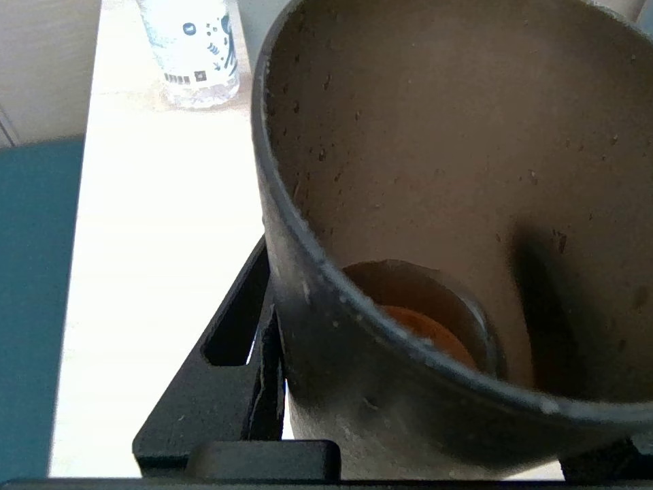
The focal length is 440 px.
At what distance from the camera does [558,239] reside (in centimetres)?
12.0

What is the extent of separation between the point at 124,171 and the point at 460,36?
1.002 feet

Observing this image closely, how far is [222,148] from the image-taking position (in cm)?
37.7

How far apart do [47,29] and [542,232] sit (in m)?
0.97

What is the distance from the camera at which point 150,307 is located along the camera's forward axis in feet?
0.84

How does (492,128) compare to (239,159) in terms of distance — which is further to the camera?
(239,159)

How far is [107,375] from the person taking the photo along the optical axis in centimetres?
22.7

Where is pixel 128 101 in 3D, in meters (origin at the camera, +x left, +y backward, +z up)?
(0.185, -0.435, 0.135)

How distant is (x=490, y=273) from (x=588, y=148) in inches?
2.04

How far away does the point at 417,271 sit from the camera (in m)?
0.17

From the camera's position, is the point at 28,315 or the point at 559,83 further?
the point at 28,315

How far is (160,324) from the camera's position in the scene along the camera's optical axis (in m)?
0.25

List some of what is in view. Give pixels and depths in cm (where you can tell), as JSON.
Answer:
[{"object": "cup", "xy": [507, 170], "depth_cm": 12.9}, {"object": "little orange-brown liquid", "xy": [426, 330]}]

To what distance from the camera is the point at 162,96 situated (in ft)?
1.45

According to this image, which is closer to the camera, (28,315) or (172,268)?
(172,268)

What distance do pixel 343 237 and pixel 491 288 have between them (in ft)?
0.18

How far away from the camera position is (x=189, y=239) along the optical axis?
29.7cm

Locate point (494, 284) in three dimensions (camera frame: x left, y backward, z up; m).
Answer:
(-0.057, -0.145, -0.013)
